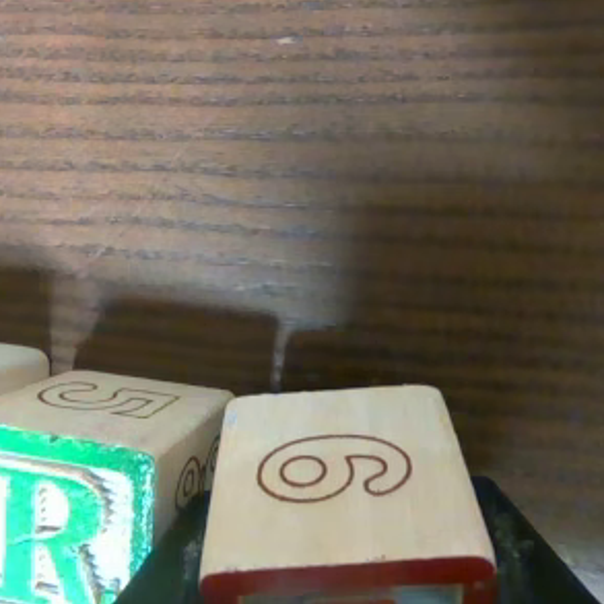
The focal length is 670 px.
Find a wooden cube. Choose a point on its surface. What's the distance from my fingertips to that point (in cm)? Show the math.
Where the fingertips would meet: at (328, 550), depth ≈ 9.5 cm
Wooden cube: at (347, 574), depth ≈ 6.8 cm
Forward = object depth − fingertip depth = 6.8 − 9.5 = -2.7 cm
Right of the fingertips ≈ 0.2 cm
Down from the fingertips ≈ -0.8 cm
Total distance = √(forward² + right² + down²) = √((-2.7)² + 0.2² + (-0.8)²) = 2.8 cm
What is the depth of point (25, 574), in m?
0.084
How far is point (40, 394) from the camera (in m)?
0.096
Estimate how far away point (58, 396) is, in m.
0.096
